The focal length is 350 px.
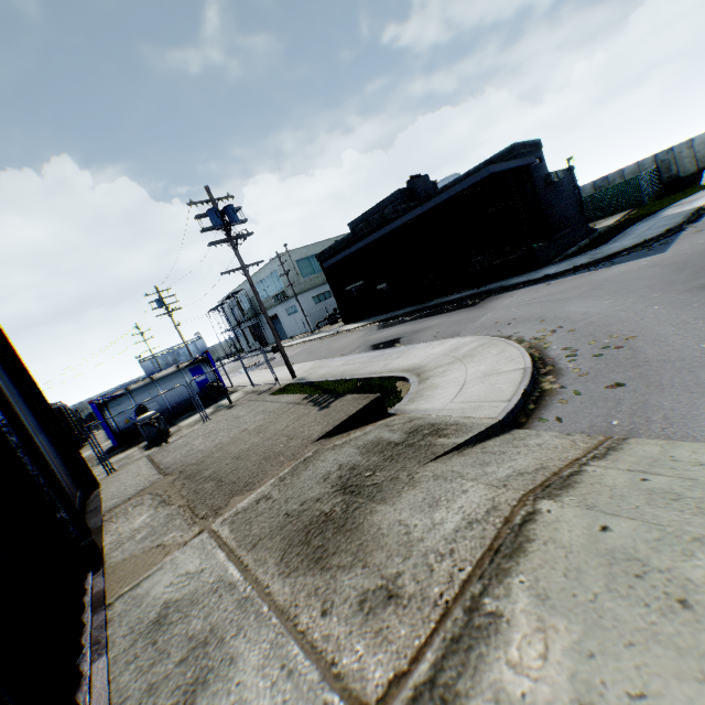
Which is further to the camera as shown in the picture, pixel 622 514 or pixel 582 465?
pixel 582 465

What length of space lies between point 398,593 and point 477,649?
31.9 inches

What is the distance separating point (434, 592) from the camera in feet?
9.64

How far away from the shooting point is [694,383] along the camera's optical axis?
523 centimetres

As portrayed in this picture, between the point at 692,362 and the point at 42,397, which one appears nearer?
the point at 692,362

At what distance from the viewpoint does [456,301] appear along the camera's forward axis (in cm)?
2105

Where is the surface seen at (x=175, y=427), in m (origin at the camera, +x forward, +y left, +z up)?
(18.45, 9.26, -3.95)

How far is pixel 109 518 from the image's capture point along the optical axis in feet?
25.9

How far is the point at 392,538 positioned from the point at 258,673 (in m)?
1.61

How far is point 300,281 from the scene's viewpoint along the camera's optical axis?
42.8 m

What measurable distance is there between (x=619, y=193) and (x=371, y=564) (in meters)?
37.7

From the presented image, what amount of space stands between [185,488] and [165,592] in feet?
11.5

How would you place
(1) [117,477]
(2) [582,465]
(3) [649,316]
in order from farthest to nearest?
(1) [117,477] > (3) [649,316] > (2) [582,465]

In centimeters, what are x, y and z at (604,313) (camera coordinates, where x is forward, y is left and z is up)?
(949, -678, 105)

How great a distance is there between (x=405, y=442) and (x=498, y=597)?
11.0 feet

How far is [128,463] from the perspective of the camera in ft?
49.2

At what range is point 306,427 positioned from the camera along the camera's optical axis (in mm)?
8258

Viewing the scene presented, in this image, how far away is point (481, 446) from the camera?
5.32m

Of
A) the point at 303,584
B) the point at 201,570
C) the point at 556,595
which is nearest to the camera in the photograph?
the point at 556,595

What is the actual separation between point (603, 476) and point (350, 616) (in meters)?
2.88

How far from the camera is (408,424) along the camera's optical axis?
7051mm

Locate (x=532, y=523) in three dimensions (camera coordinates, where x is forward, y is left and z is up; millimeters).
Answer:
(3184, -1627, -1547)

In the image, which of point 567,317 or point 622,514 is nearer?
point 622,514
